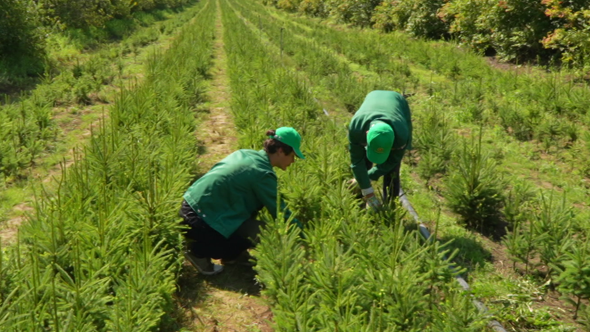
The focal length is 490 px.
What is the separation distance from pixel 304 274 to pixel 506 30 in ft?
36.8

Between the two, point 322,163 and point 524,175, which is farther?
point 524,175

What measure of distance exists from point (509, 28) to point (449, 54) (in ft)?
5.85

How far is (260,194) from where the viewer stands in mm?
3873

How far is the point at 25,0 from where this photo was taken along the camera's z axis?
11.3 meters

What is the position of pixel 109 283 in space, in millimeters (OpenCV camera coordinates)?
(-1272, 803, 3359)

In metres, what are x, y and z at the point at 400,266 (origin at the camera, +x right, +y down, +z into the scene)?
(0.72, 0.68, 3.33)

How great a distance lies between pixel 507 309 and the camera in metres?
3.51

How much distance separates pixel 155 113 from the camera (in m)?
6.78

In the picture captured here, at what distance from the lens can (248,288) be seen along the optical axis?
400cm

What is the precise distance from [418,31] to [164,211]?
48.7 feet

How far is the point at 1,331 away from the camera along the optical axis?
2535 millimetres

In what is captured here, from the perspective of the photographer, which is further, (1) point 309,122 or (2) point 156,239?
(1) point 309,122

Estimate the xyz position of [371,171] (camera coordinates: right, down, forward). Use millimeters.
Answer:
(703, 47, 4488)

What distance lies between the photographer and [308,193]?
4.46 metres

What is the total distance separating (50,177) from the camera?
5.67 metres

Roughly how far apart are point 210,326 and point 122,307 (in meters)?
0.67

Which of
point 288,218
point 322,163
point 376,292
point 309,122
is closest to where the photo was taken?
point 376,292

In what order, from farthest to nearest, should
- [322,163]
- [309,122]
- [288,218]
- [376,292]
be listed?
1. [309,122]
2. [322,163]
3. [288,218]
4. [376,292]

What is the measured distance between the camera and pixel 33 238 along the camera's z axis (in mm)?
3523

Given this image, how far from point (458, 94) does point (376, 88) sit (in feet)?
4.91

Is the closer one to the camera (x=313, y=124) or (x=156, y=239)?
(x=156, y=239)

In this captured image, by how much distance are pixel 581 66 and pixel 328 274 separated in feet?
29.1
